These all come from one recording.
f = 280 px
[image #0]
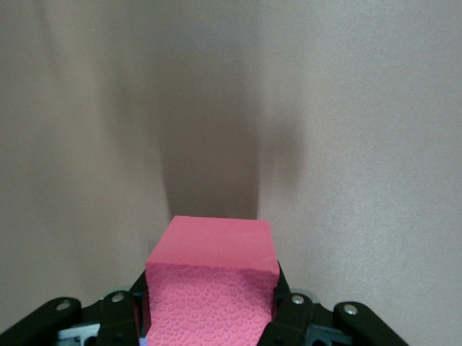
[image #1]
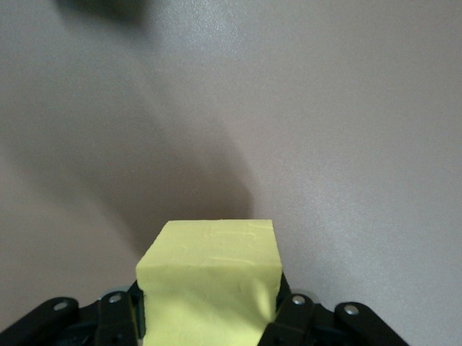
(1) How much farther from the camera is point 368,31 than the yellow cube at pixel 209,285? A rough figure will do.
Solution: 0.06 meters.
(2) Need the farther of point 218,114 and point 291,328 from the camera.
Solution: Point 218,114.
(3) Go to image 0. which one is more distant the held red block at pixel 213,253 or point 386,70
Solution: Point 386,70.
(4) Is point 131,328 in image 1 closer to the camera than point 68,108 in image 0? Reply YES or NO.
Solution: YES.
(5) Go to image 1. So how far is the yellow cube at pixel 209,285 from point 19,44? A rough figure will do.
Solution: 0.19 meters.
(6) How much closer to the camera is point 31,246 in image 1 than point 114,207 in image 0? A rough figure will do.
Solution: 0.03 meters.
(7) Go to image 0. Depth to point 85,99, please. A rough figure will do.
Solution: 0.21 meters.
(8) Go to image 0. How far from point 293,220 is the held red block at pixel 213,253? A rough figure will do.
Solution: 0.09 meters.
